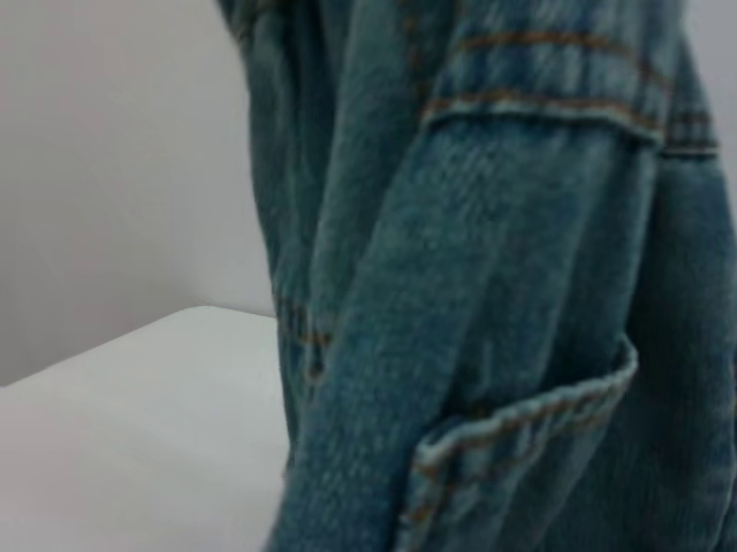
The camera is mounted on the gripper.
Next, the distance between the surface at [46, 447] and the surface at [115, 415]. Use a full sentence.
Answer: From the surface at [46, 447] to the surface at [115, 415] it is 0.049 meters.
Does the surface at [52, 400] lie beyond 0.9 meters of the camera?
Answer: no
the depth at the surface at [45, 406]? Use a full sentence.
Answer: Seen from the camera, the surface at [45, 406] lies at a depth of 0.532 meters.
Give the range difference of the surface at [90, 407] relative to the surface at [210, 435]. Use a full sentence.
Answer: The camera's distance to the surface at [90, 407] is greater than its distance to the surface at [210, 435] by 0.068 meters.
